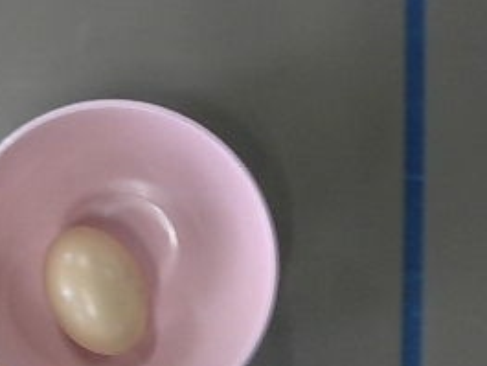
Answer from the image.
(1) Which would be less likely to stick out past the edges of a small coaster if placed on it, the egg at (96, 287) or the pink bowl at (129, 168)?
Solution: The egg
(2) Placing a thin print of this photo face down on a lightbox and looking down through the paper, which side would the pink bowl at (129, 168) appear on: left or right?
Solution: Right
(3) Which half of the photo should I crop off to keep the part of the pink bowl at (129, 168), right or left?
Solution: Right
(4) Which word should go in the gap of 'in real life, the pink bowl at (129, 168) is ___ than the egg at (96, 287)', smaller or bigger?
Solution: Bigger
